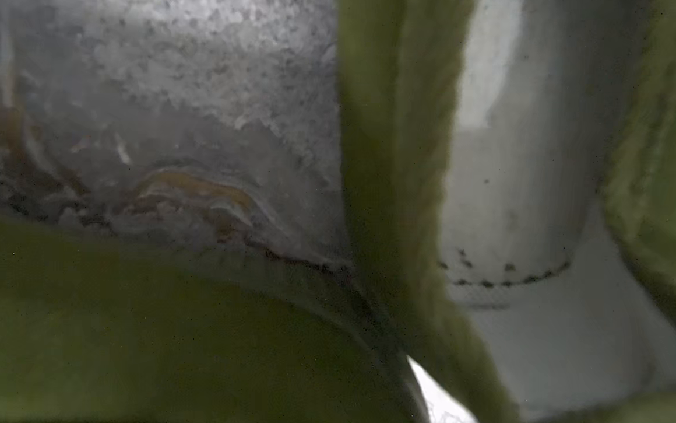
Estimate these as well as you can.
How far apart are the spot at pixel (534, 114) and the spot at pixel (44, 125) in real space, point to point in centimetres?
Estimated: 12.4 centimetres.
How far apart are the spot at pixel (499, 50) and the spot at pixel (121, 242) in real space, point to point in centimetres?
Estimated: 10.6 centimetres.
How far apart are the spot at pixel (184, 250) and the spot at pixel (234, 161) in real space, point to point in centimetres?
Estimated: 2.6 centimetres.
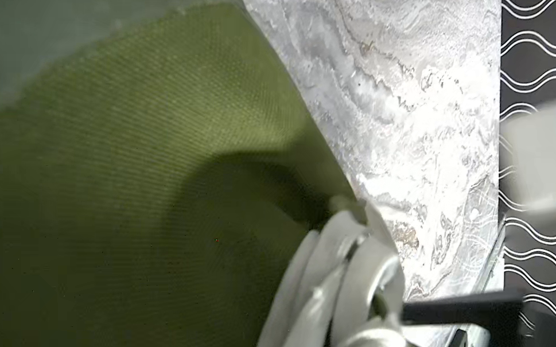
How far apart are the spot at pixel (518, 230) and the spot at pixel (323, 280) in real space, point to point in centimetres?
Estimated: 54.1 centimetres.
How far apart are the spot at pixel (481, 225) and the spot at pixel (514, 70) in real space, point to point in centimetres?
Estimated: 18.3 centimetres.
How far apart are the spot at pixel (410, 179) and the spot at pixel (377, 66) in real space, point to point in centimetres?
Estimated: 8.4 centimetres.
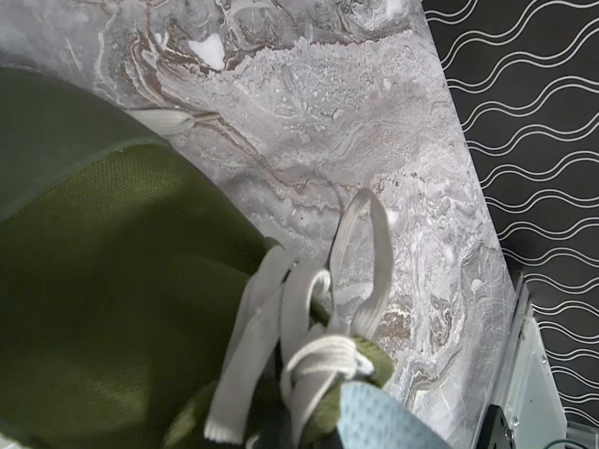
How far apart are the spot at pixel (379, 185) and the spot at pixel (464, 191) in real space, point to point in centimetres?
Estimated: 17.3 centimetres.
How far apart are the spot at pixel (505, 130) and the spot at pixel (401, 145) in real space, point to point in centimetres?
Estimated: 20.6 centimetres.
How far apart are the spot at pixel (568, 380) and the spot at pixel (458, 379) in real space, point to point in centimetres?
Estimated: 35.2 centimetres.
